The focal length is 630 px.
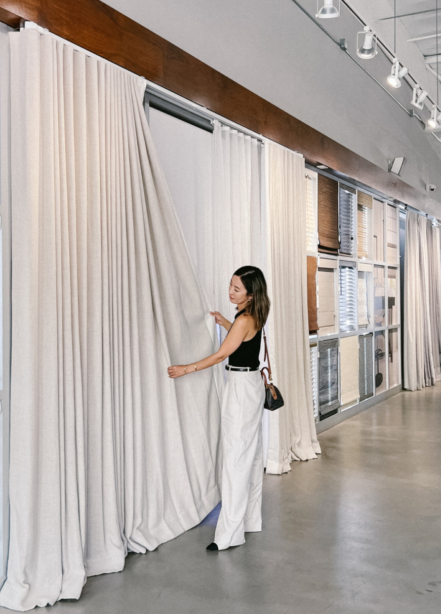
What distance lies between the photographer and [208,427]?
4.16 meters

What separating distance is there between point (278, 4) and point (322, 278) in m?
2.72

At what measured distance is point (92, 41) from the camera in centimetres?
328

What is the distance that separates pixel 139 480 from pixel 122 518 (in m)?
0.22

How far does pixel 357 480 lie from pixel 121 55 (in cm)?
349

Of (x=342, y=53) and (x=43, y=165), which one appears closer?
(x=43, y=165)

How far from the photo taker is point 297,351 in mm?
5650

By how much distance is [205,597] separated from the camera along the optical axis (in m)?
2.98

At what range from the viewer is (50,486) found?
2926 millimetres

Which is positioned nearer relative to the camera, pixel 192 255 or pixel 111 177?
pixel 111 177

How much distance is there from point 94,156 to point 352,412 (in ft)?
17.5

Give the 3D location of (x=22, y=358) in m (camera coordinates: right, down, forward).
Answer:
(-0.91, 0.24, 2.88)

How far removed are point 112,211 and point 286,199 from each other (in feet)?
8.22

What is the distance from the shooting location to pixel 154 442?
11.9ft

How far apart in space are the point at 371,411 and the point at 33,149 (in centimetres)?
615

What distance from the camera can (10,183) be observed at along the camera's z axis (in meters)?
2.96

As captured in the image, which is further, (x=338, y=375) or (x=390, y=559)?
(x=338, y=375)

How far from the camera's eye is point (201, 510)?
4.03m

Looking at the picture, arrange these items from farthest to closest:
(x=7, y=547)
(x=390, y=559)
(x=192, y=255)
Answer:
1. (x=192, y=255)
2. (x=390, y=559)
3. (x=7, y=547)

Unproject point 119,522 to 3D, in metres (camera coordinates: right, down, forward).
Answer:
(-0.54, 1.15, 3.35)

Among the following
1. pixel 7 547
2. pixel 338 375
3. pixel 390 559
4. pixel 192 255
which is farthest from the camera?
pixel 338 375

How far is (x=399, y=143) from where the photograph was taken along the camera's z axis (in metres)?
9.63

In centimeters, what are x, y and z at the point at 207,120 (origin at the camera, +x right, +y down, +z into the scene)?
(-9, -136, 455)
